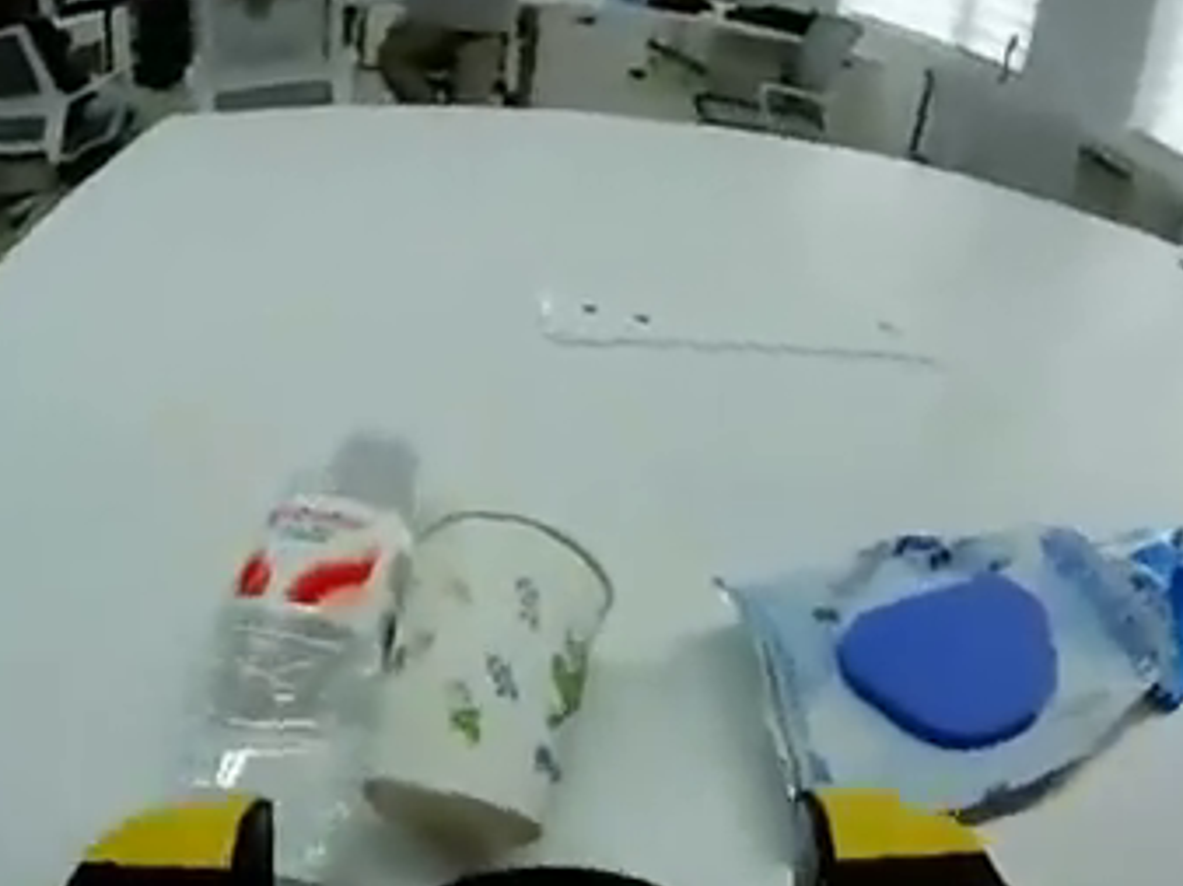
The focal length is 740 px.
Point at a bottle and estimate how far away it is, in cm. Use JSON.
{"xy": [302, 639], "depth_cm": 19.8}
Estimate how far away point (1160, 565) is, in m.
0.304
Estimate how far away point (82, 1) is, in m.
2.295
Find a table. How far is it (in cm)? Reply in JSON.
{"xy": [859, 204], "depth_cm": 73.6}
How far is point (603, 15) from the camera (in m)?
2.653
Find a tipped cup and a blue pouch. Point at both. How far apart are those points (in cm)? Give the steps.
Tipped cup: pixel (495, 674), depth ≈ 18.7 cm
Blue pouch: pixel (981, 660), depth ≈ 25.5 cm
Difference across the image ≈ 19.4 cm
Depth difference = 25.5 − 18.7 = 6.8 cm
Distance = √(difference across the image² + depth difference²) = √(19.4² + 6.8²) = 20.6 cm
